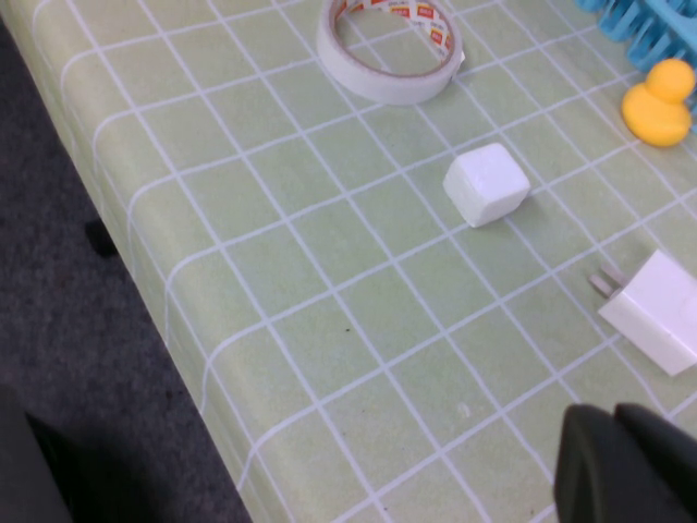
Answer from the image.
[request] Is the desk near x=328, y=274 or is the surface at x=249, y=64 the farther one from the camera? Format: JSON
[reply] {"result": "surface at x=249, y=64"}
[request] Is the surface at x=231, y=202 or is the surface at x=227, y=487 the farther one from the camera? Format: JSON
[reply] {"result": "surface at x=227, y=487"}
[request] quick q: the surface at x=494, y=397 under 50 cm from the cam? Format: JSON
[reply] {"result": true}
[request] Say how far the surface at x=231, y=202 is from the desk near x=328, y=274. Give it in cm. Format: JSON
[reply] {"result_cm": 6.7}
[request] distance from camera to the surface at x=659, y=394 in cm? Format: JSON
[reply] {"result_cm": 36.3}
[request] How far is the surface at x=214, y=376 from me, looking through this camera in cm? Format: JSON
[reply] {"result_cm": 32.6}
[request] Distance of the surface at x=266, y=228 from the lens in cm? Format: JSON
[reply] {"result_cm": 35.8}
